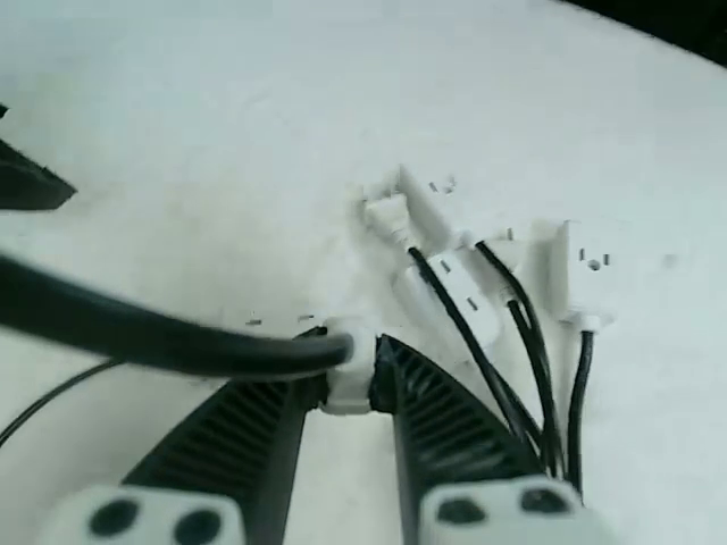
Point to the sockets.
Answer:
[577,270]

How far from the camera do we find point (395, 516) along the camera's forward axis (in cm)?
19.5

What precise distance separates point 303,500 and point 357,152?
17.6 centimetres

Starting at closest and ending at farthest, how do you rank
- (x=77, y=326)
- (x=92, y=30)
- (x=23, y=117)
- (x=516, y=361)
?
(x=77, y=326), (x=516, y=361), (x=23, y=117), (x=92, y=30)

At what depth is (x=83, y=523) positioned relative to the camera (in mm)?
69

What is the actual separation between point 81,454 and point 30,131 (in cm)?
17.0

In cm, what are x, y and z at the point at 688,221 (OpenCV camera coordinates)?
(17.3, -2.8, 28.3)

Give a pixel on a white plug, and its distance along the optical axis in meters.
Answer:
(347, 384), 0.121 meters

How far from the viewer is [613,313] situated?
22.9 centimetres

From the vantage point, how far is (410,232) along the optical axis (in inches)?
10.06

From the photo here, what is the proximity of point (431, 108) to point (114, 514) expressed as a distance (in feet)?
0.912

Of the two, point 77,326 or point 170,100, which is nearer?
point 77,326

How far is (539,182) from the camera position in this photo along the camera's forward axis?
28.6 centimetres

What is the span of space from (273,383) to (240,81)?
0.240m

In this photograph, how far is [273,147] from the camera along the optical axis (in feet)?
0.907

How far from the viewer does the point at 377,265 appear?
0.811 ft

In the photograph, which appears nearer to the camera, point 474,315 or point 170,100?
point 474,315

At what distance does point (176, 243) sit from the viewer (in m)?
0.240

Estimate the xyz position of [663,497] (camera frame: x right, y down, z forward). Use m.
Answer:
(0.118, 0.092, 0.209)
